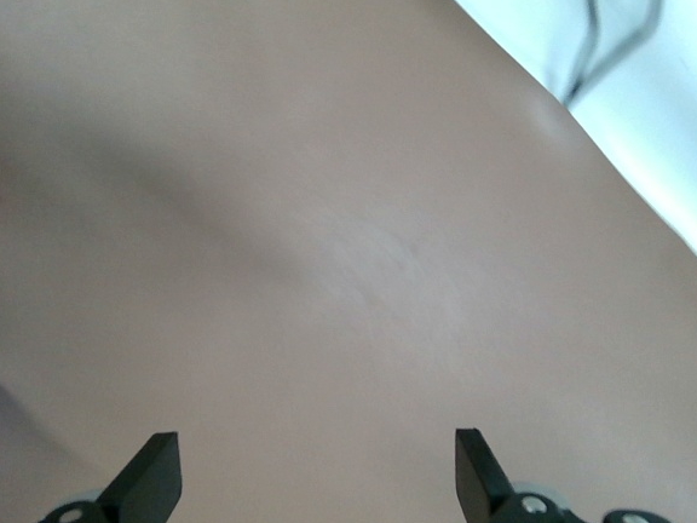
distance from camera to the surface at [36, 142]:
41.8 cm
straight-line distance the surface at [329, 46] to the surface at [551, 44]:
23.0 cm
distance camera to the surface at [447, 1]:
45.9 cm
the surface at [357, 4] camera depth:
44.7 cm
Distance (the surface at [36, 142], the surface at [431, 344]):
42.5 cm
